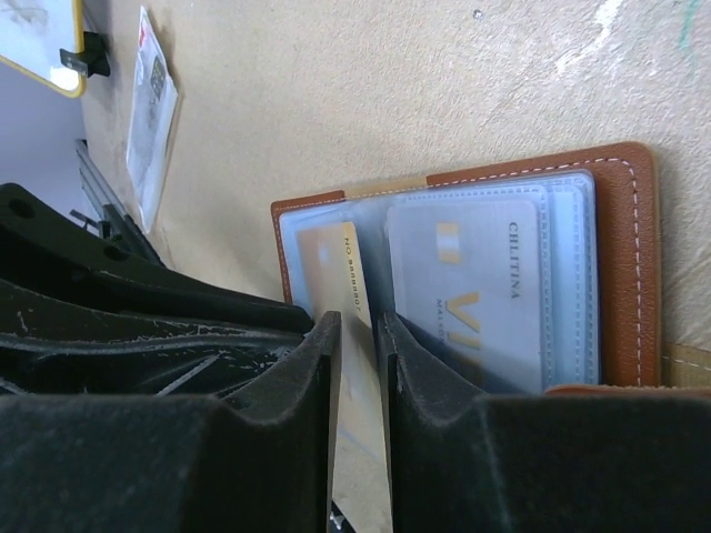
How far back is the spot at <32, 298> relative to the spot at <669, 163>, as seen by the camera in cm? 5.0 cm
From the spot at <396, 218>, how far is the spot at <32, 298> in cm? 11.6 cm
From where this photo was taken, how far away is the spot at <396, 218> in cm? 12.8 cm
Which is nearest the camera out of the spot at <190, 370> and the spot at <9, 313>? the spot at <9, 313>
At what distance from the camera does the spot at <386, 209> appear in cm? 13.5 cm
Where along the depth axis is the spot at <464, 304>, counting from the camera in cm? 11.4 cm
